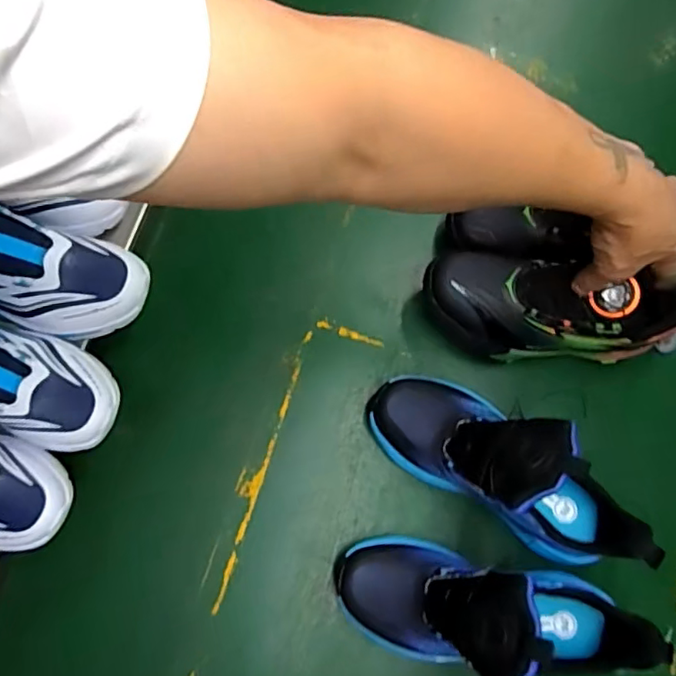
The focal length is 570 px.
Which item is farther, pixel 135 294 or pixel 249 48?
pixel 135 294

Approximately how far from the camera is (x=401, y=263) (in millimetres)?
638

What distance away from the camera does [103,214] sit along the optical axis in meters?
0.553

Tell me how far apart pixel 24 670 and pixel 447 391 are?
18.49 inches

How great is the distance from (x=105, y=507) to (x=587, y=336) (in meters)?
0.505

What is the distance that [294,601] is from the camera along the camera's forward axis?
536 mm

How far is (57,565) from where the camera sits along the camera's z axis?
1.818 feet

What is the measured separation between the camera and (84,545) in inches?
22.29

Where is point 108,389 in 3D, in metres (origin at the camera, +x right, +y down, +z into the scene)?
(-0.211, 0.048, 0.516)

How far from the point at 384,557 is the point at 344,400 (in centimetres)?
15.8

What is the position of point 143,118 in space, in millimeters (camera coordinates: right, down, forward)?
(-66, -74, 193)

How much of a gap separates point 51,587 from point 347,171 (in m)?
0.512

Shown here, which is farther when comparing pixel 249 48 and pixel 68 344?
pixel 68 344

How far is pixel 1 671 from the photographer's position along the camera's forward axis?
0.507 meters

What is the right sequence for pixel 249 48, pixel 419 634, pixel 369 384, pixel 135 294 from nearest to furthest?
pixel 249 48
pixel 419 634
pixel 135 294
pixel 369 384

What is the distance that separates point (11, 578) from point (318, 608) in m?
0.298

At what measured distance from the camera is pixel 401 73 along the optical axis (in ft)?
0.810

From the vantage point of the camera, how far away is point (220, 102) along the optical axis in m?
0.208

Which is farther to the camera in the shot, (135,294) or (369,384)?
(369,384)

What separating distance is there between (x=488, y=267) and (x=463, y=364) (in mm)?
113

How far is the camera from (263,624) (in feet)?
1.748

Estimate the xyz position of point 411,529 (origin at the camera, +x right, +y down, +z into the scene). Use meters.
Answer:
(0.071, 0.188, 0.558)

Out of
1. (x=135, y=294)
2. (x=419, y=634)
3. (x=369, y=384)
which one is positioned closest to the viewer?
(x=419, y=634)
